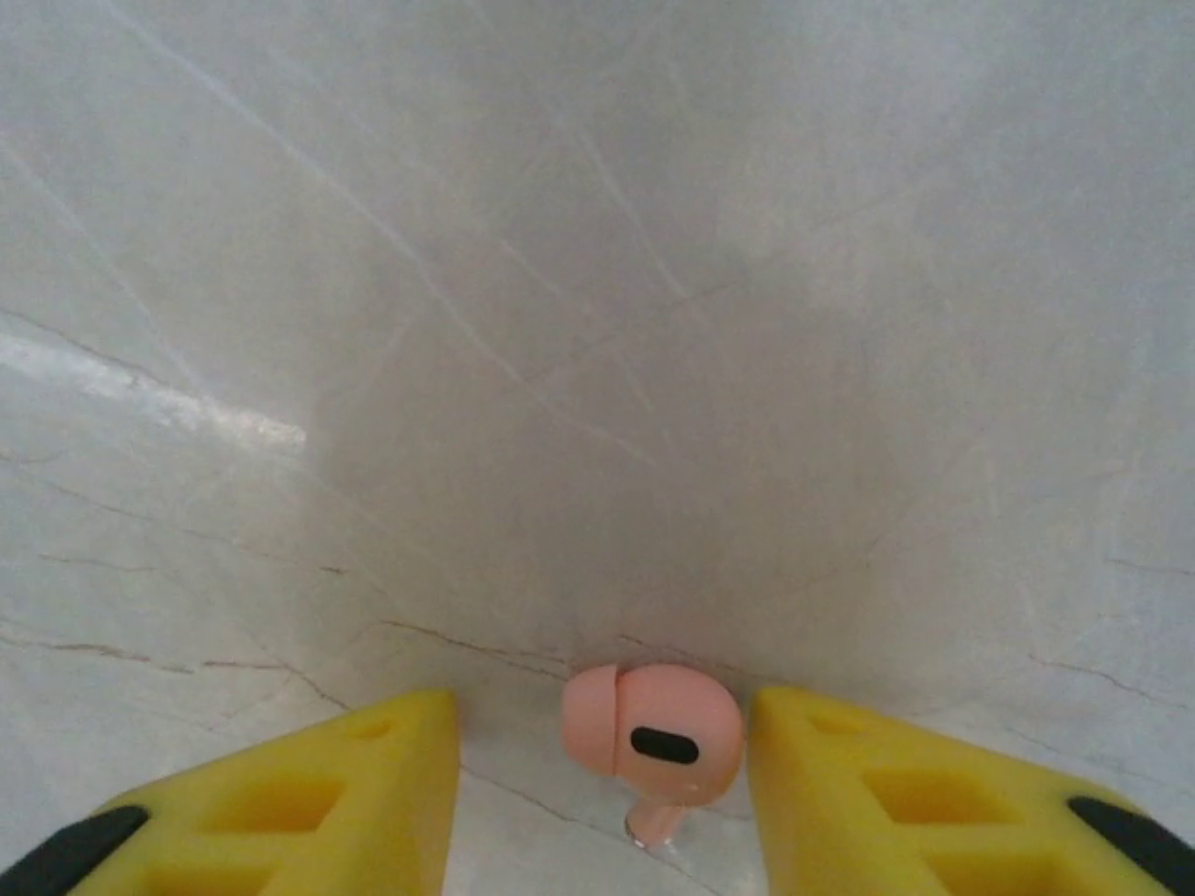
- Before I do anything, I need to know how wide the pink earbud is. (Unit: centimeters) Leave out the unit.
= 1.8
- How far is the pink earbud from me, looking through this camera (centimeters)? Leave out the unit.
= 8.2
